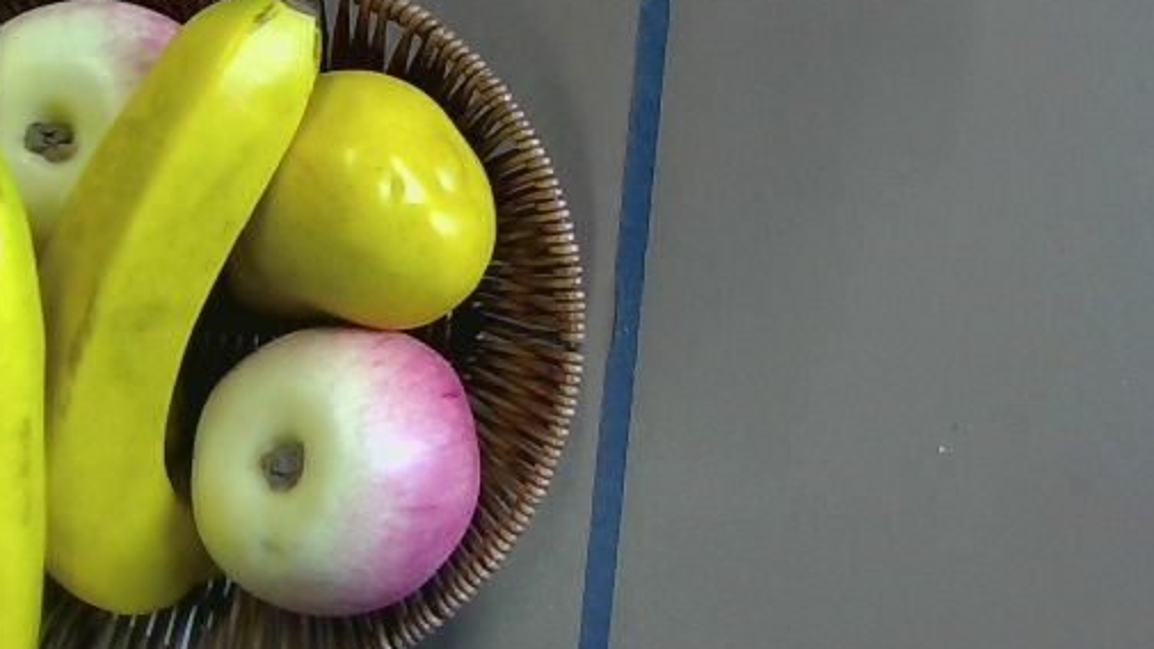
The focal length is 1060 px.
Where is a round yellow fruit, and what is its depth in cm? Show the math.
Location: (366, 197)
Edge pixels: (332, 317), (436, 103)
Apparent span = √((436 − 332)² + (317 − 103)²) = 238 px
Physical span ≈ 6.8 cm
Distance = focal length × physical span / apparent span = 1060 × 6.8 / 238 = 30.3 cm
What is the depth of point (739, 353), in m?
0.363
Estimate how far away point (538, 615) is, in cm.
36.7
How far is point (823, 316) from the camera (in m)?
0.363
